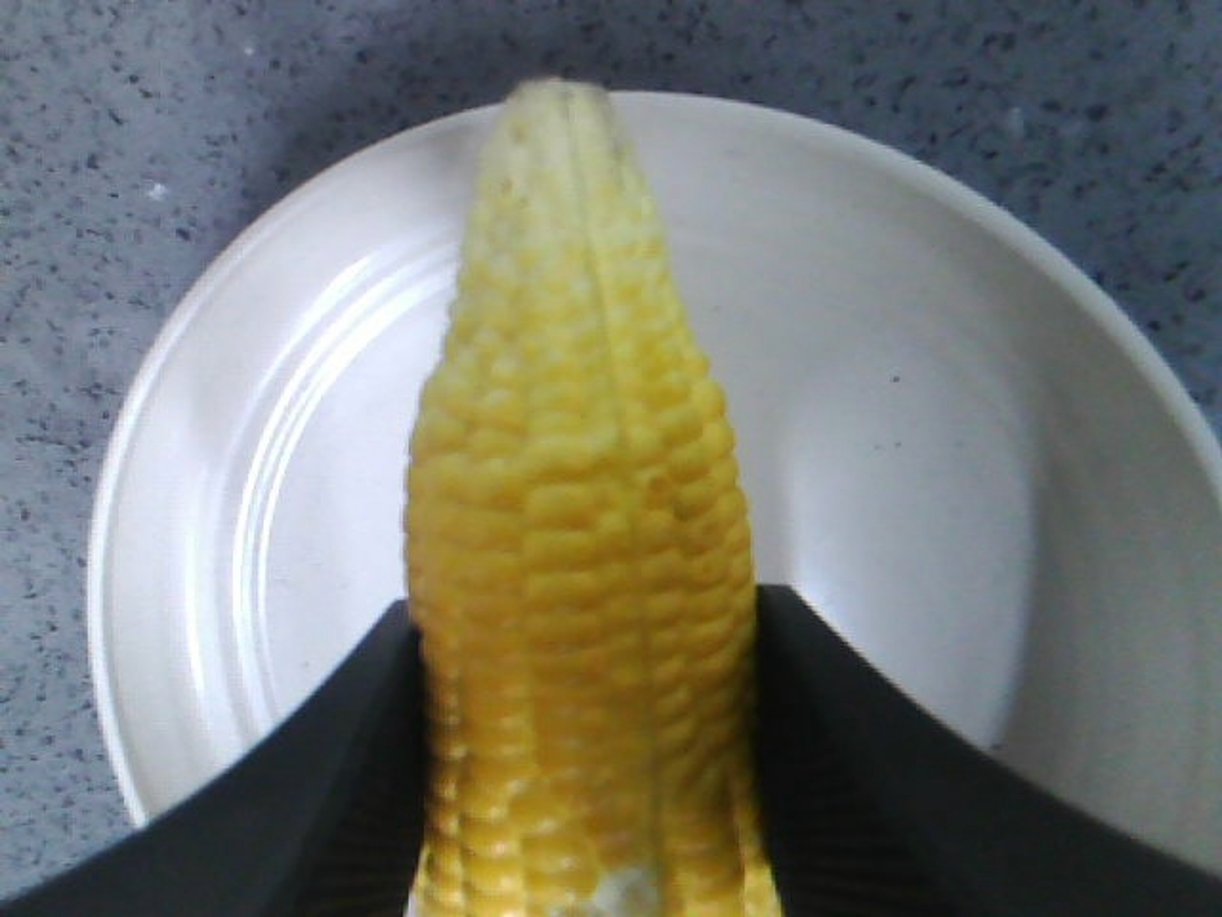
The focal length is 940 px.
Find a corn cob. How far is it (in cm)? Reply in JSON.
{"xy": [583, 577], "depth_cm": 9.4}
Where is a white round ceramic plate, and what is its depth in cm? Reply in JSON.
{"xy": [982, 469], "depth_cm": 14.1}
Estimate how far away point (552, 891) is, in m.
0.10
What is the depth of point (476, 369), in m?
0.10
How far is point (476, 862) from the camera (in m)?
0.10
